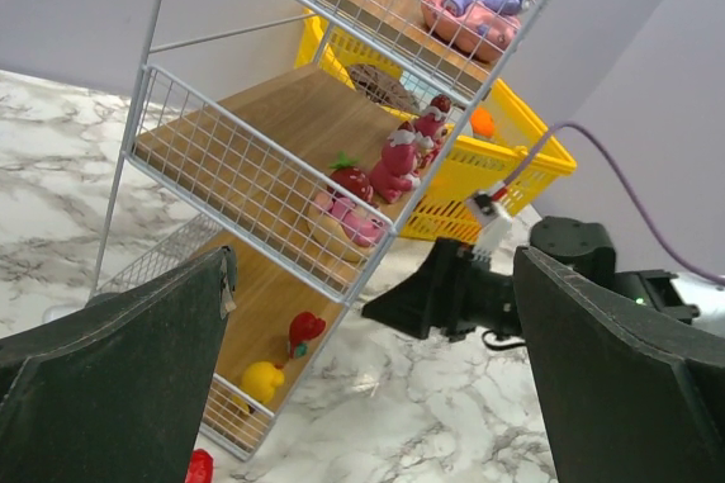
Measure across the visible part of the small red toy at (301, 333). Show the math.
Real span ≈ 4.8 cm
Endpoints: (289, 349), (316, 315)
Span in pixels = √((316 - 289)² + (349 - 315)²) = 43 px
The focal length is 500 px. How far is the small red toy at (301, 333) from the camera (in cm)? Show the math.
Depth = focal length × real span / span in pixels = 500 × 4.8 / 43 = 55.8 cm
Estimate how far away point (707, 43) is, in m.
0.996
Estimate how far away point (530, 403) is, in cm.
70.8
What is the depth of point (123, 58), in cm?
75.9
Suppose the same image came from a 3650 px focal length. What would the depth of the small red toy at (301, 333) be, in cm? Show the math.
Depth = focal length × real span / span in pixels = 3650 × 4.8 / 43 = 407.4 cm
